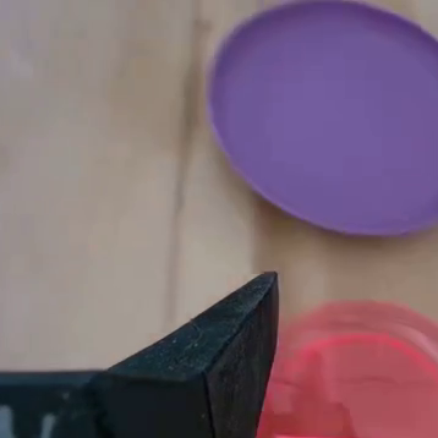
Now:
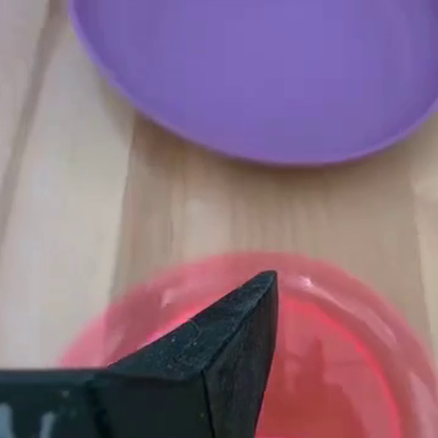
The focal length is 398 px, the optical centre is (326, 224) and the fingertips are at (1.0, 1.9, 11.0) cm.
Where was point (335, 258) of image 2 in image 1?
[407, 304]
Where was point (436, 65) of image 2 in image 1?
out of view
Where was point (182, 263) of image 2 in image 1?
[294, 312]
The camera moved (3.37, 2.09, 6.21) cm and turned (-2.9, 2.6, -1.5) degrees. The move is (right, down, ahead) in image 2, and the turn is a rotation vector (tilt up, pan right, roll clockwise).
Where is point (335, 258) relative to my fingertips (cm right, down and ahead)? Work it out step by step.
In image 1: (407, 304)
Lens distortion: small
With the camera's turn undone = (407, 304) rotated by (2.9, -2.6, 1.5) degrees = (386, 284)
Parallax in x = 386 - 335 = 51 px
Pixels from centre = 386 - 326 = 60 px
Depth = (focal length * move right - pixels from centre * move ahead) / parallax = (398 * 3.37 - 60 * 6.21) / 51 = (1341.26 - 372.6) / 51 = 968.66 / 51 = 19.0 cm
Right of the camera = (x - centre x) * depth / focal length = (335 - 326) * 19.0 / 398 = 0.4 cm
Down from the camera = (y - centre y) * depth / focal length = (258 - 224) * 19.0 / 398 = 1.6 cm
Offset = (right, down, depth) - fingertips = (0.4, 1.6, 19.0) - (1.0, 1.9, 11.0) = (-0.6, -0.3, 8.0) cm
Between the fingers? no
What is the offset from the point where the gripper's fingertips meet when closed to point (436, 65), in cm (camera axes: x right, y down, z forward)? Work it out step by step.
In image 1: out of view, so can't triangulate
Depth by eye: about 22.0 cm
Right of the camera = (x - centre x) * depth / focal length = (436 - 326) * 22.0 / 398 = 6.1 cm
Down from the camera = (y - centre y) * depth / focal length = (65 - 224) * 22.0 / 398 = -8.8 cm
Offset = (right, down, depth) - fingertips = (6.1, -8.8, 22.0) - (1.0, 1.9, 11.0) = (5.1, -10.7, 11.0) cm
Between the fingers? no
